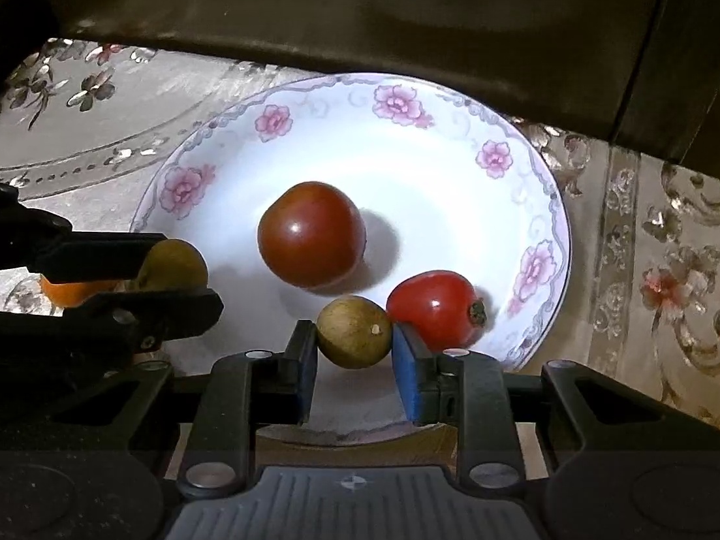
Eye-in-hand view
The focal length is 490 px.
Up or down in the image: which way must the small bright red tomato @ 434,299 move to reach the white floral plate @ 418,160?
up
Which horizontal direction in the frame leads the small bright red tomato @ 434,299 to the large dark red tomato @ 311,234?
left
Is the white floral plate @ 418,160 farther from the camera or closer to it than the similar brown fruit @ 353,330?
farther
